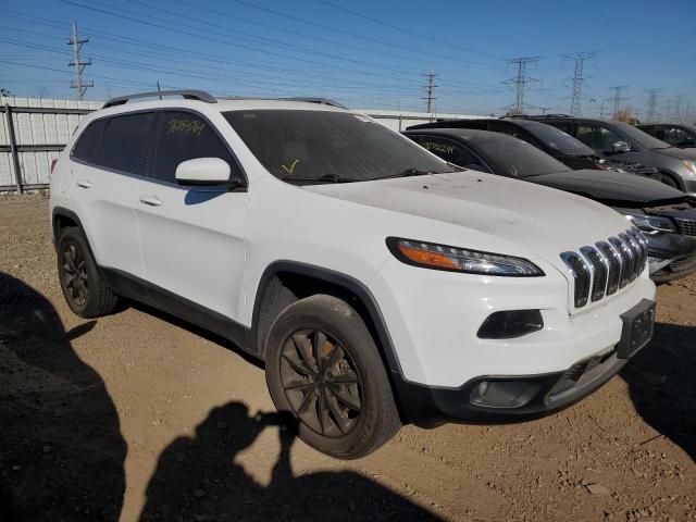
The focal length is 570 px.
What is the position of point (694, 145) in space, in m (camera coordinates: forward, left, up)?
(13.06, -8.00, 2.68)

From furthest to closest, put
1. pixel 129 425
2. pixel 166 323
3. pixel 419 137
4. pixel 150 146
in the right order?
pixel 419 137, pixel 166 323, pixel 150 146, pixel 129 425

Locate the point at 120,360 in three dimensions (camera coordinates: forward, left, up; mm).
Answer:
(3990, 1608, -702)

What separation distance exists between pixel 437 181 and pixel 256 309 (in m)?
1.34

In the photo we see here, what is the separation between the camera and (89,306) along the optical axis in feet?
15.0

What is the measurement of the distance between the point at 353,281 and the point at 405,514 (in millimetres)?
1037

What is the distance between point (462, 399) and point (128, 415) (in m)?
1.98

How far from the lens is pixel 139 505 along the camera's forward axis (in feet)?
8.13

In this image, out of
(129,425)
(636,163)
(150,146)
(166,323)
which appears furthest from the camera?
(636,163)

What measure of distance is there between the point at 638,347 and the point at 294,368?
171 centimetres

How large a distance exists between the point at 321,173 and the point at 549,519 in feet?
6.78

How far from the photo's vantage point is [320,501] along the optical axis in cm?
252

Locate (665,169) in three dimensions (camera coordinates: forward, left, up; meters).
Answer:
(8.49, -4.76, 1.38)

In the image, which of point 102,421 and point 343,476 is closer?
point 343,476

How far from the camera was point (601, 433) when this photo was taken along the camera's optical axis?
3092 millimetres

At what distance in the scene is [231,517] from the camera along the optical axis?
2.42 metres

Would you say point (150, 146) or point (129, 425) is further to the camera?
point (150, 146)

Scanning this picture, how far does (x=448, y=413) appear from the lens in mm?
2357

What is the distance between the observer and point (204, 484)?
8.59ft

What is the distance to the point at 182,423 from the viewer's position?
315 centimetres

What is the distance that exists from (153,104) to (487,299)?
2.91m

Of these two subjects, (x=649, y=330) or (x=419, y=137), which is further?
(x=419, y=137)

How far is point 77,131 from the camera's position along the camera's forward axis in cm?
482
